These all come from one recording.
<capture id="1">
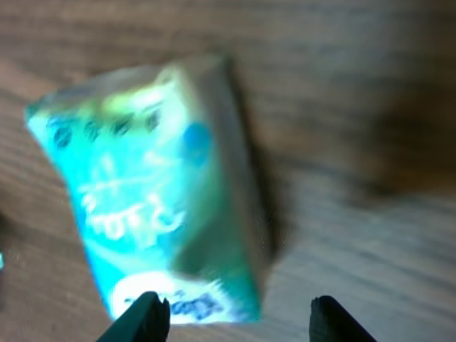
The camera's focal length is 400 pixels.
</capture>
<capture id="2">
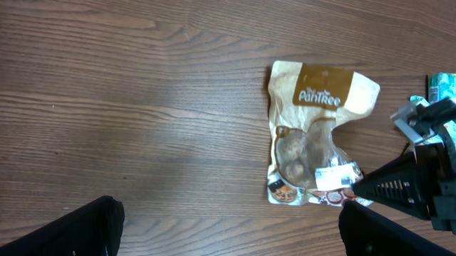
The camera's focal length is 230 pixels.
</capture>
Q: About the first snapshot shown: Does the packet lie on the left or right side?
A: left
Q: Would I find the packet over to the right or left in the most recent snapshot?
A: right
